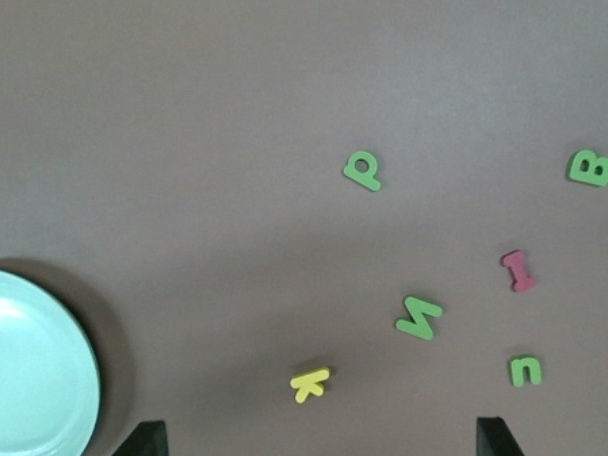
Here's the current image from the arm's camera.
**does the camera sit more than 0.9 m from the point at x=522, y=344
(A) No
(B) Yes**
A

**Guess how far the point at x=214, y=175 is from the lens.
(A) 0.436 m
(B) 0.304 m**
A

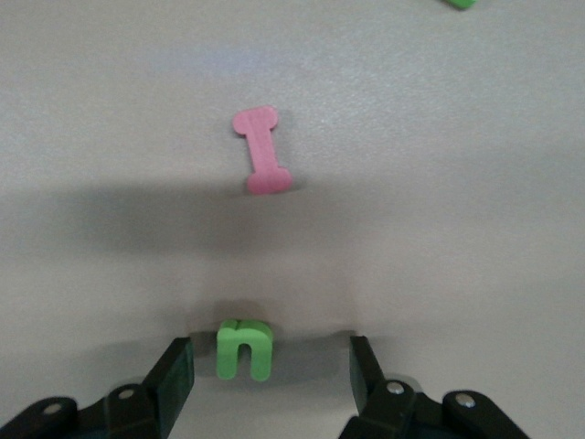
**does the camera sit more than 0.093 m from the point at x=150, y=150
(A) No
(B) Yes**
B

**Guess how far the point at x=502, y=69 is from the lens.
(A) 0.242 m
(B) 0.046 m
(C) 0.080 m
(D) 0.139 m**
D

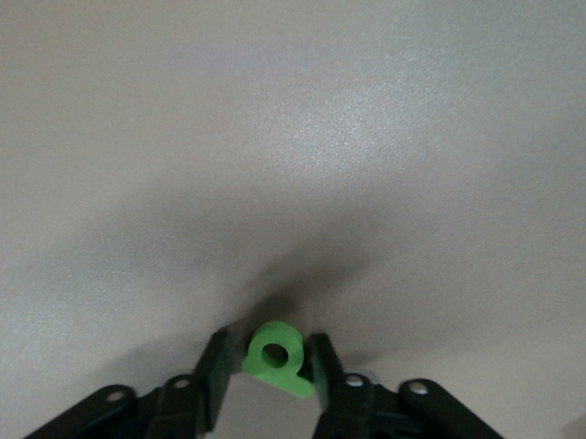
**does the camera sit more than 0.2 m from the point at x=366, y=281
(A) No
(B) Yes**
A

**Guess how far the point at x=181, y=369 is from the lens.
(A) 1.579 m
(B) 0.338 m
(C) 0.157 m
(D) 0.731 m**
C

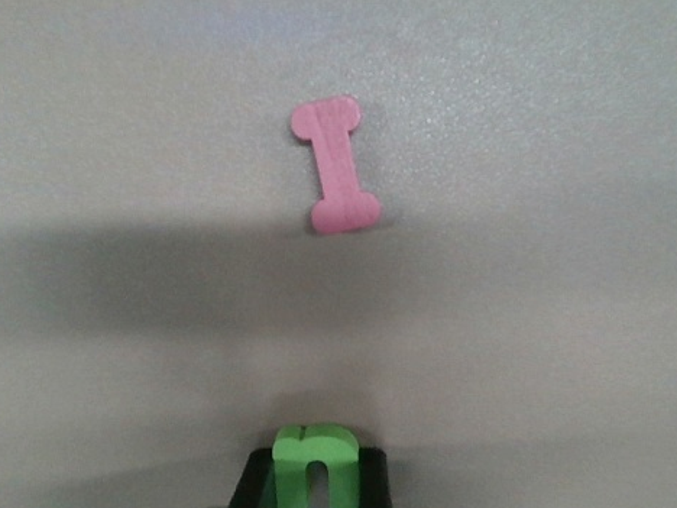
**does the camera sit more than 0.11 m from the point at x=264, y=353
(A) Yes
(B) No**
A

**Guess how far the point at x=385, y=262 is from the lens.
(A) 0.269 m
(B) 0.147 m**
B

